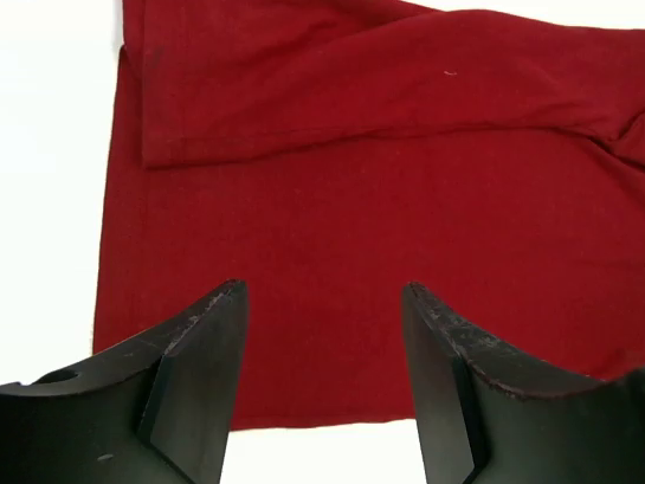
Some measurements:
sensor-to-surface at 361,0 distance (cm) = 34
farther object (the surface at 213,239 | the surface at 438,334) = surface at 213,239
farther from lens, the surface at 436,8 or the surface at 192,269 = surface at 436,8
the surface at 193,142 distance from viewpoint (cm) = 29
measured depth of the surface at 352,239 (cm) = 33
